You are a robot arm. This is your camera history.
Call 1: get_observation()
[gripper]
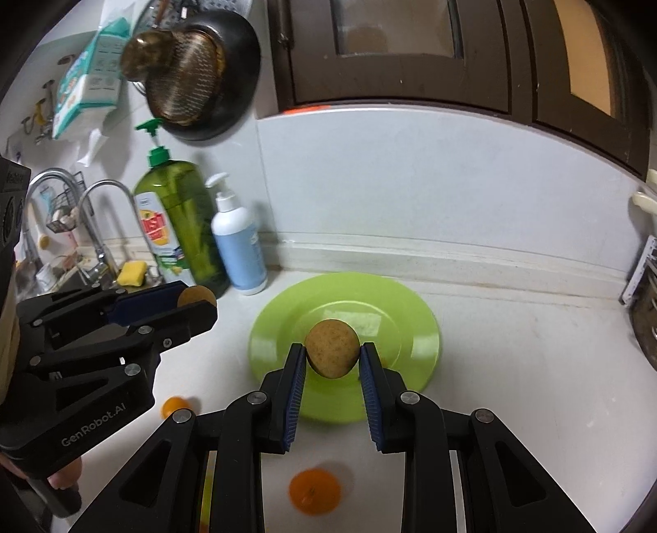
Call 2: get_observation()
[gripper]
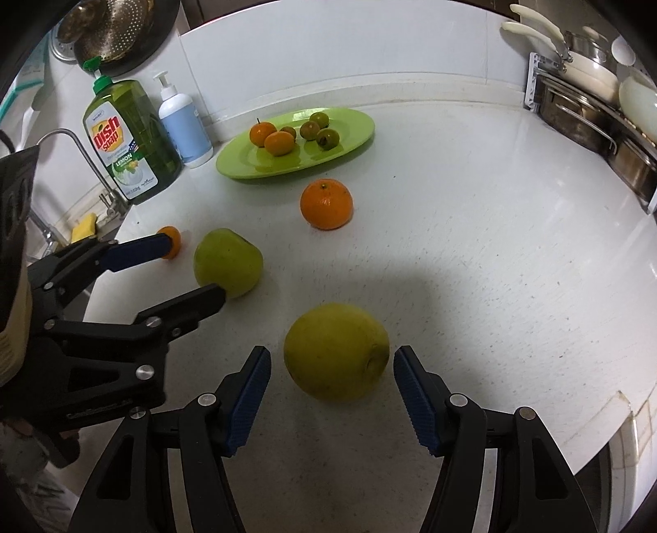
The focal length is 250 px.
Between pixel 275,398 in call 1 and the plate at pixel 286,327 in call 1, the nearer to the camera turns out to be pixel 275,398 in call 1.
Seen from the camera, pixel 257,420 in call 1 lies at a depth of 2.8 in.
